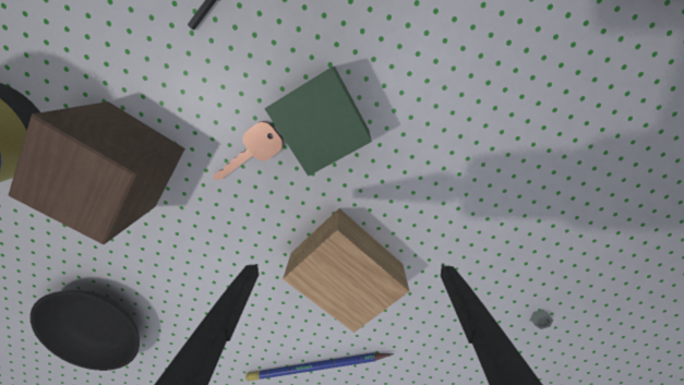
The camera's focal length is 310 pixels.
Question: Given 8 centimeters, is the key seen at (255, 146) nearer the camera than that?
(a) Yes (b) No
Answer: b

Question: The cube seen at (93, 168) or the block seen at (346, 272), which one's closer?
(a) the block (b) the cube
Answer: b

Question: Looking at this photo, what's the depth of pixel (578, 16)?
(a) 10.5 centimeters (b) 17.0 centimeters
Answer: b

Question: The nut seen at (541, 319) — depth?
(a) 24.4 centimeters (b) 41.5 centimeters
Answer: a

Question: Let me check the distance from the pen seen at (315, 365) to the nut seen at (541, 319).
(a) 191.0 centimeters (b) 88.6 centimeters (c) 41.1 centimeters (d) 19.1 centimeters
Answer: d

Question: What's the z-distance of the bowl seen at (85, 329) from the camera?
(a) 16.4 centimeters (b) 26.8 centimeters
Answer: b

